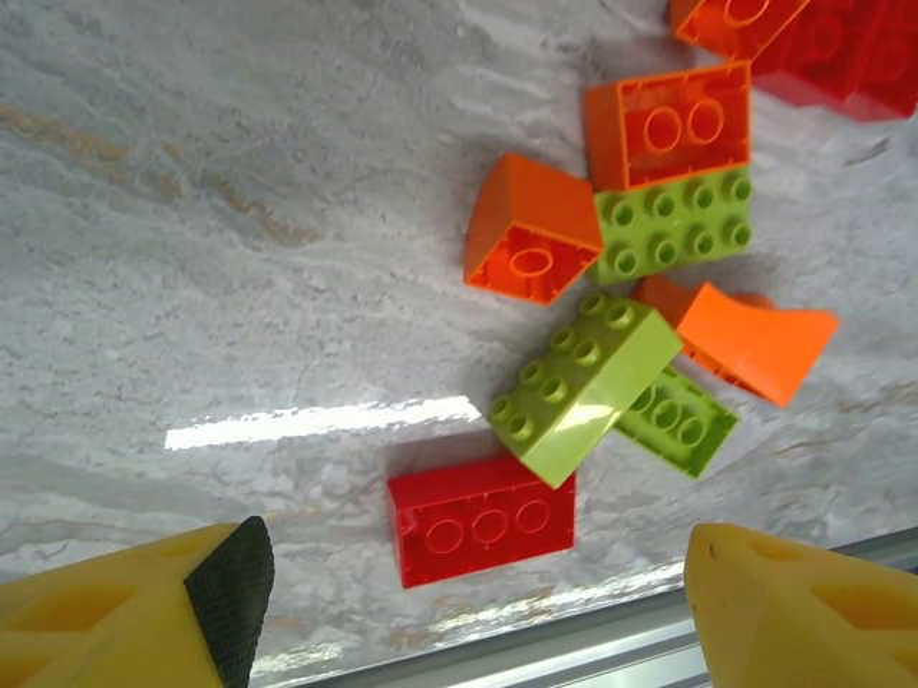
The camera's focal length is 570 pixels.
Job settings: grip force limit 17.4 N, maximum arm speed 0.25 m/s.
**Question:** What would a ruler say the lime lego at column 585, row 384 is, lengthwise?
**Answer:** 6.3 centimetres

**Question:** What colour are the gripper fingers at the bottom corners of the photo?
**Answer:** The gripper fingers are yellow.

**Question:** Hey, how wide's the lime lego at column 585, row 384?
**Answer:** 3.3 centimetres

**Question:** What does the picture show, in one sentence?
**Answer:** It shows a view past a gripper's fingers of colourful toy building bricks scattered on a stone-patterned surface.

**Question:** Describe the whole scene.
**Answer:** Several plastic building bricks lie scattered on a grey, marble-patterned surface, some of them upside down or leaning on each other. The bricks are red, orange and lime green. Two yellow gripper fingers reach in from the bottom corners, and a bright streak of light reflects off the surface.

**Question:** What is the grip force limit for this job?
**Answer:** The grip force limit is 17.4 N.

